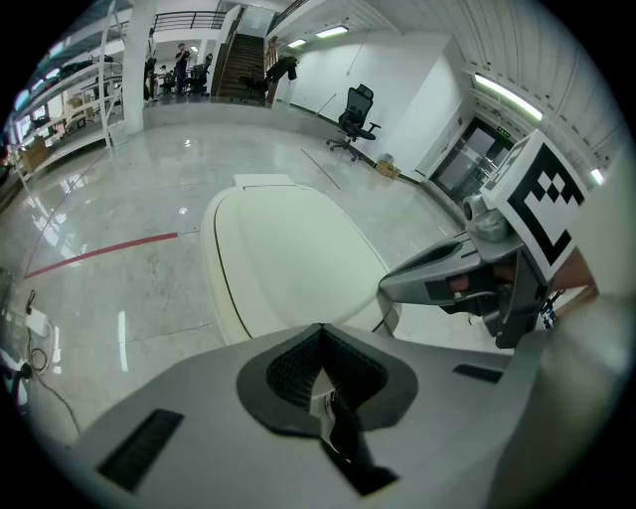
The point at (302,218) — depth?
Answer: 0.6 ft
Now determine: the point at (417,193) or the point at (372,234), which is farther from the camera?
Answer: The point at (417,193)
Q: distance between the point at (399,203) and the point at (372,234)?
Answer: 3.5 ft
